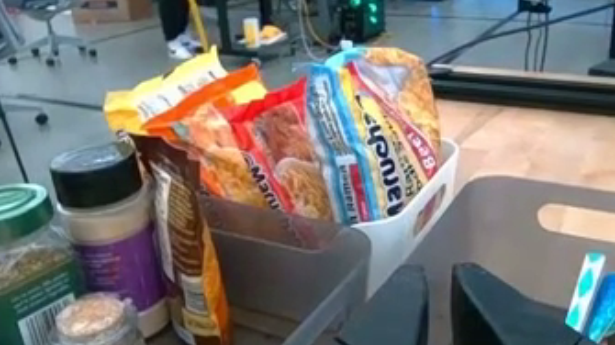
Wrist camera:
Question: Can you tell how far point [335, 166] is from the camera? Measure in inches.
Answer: Around 13.1 in.

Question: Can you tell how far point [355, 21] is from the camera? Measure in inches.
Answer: Around 184.3 in.

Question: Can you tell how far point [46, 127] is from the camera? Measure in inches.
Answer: Around 135.5 in.

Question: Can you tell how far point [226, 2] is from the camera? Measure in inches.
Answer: Around 189.7 in.

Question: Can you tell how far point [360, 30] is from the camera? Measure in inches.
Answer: Around 185.3 in.

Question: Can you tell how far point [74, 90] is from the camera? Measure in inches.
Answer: Around 155.7 in.

